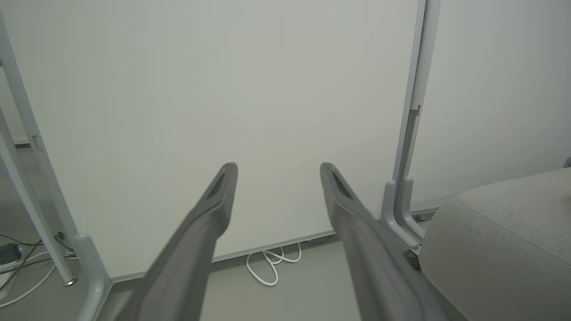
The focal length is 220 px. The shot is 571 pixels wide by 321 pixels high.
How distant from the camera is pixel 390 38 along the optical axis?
0.602 metres

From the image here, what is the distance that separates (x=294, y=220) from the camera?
71.6cm

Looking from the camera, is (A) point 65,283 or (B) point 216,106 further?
(A) point 65,283

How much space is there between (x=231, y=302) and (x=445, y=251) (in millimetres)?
582

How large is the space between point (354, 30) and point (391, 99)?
23.6 cm

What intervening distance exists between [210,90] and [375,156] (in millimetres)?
547

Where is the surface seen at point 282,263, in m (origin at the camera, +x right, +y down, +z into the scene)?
(-0.012, 0.383, 0.747)

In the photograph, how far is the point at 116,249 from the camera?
0.585 meters

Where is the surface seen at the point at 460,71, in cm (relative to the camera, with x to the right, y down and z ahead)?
(58.3, -27.2, 70.6)

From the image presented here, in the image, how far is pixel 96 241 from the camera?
563 millimetres

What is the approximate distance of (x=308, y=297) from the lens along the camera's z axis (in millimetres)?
629

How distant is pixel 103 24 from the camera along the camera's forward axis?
1.395 feet

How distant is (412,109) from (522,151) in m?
0.724

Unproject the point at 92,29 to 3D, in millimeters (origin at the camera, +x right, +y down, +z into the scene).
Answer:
(-396, -252, 423)

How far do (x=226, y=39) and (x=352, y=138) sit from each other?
0.443 metres

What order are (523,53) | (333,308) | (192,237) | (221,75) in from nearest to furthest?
(192,237) < (221,75) < (333,308) < (523,53)

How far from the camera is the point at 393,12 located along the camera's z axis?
0.580m

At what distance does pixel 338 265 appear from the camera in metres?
0.730

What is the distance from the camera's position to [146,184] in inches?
21.70

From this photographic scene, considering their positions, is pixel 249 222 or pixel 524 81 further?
pixel 524 81

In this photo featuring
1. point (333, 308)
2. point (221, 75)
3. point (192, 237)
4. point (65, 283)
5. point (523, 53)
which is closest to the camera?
point (192, 237)

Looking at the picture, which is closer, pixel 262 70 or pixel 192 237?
pixel 192 237

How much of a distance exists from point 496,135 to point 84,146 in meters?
1.385
